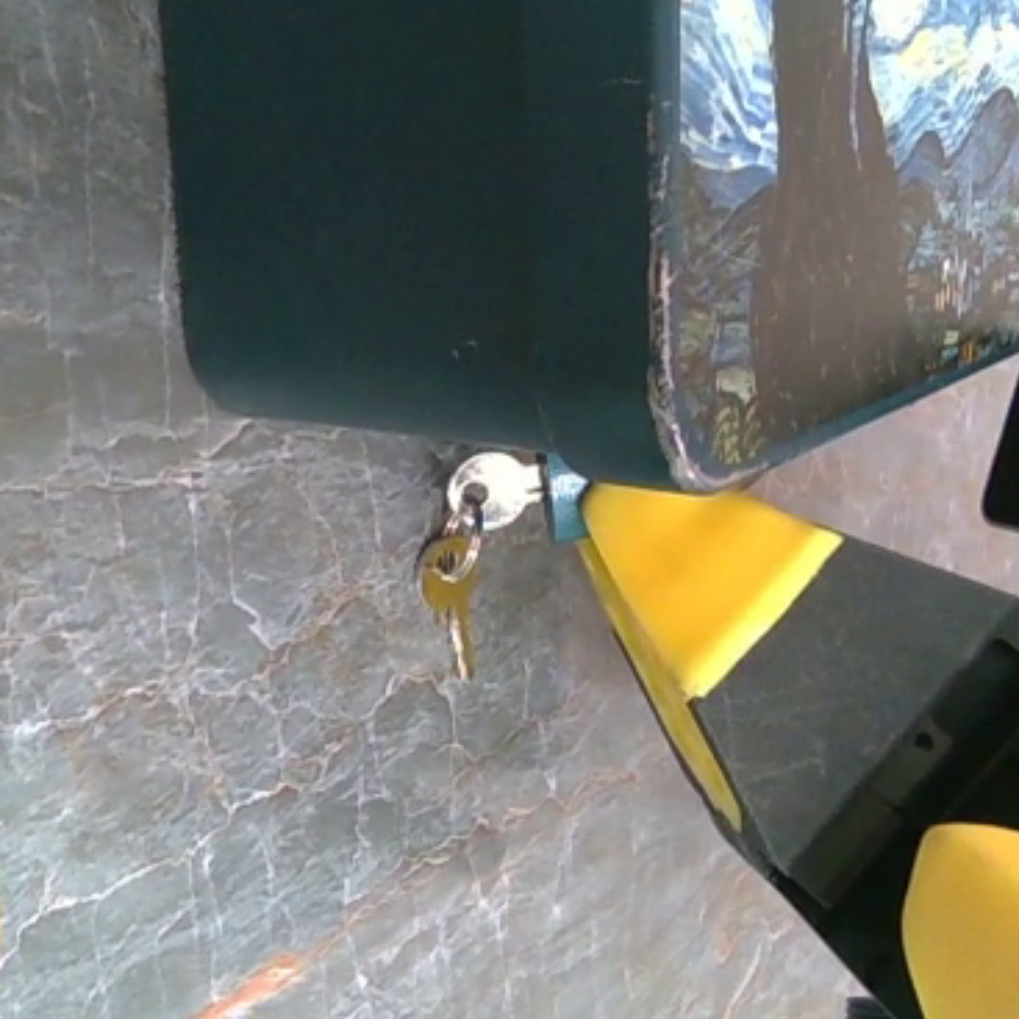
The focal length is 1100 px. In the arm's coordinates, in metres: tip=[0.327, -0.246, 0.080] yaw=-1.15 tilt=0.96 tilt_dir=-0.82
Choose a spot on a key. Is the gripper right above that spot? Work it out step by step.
Key: pixel (451, 559)
Spot straight below the gripper: (10, 700)
Error right in the image ≈ 0.086 m
Error up in the image ≈ -0.001 m
Image right, in the arm's axes = (cos(yaw), sin(yaw)) = (cos(-1.15), sin(-1.15)) = (0.408, -0.913)
Image up, in the arm's axes = (-sin(yaw), cos(yaw)) = (0.913, 0.408)
Move = error right × image right + error up × image up = 0.086 × (0.408, -0.913) + (-0.001) × (0.913, 0.408) = (0.034, -0.079) m
Goal = tip + move = (0.327, -0.246) + (0.034, -0.079) = (0.361, -0.325) m
Length of the move = √(0.034² + (-0.079)²) = 0.086 m
Lined up (within 0.02 m)? 0.086 ≥ 0.02, so no
